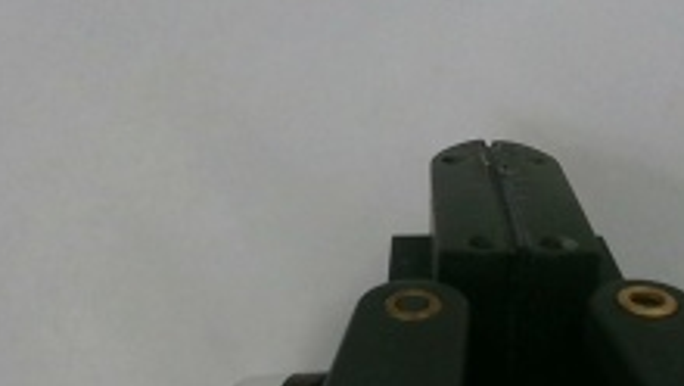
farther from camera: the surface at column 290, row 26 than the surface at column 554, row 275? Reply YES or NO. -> YES
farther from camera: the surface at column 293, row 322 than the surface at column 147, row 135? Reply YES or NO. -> NO
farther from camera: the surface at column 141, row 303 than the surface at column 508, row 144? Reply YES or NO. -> YES
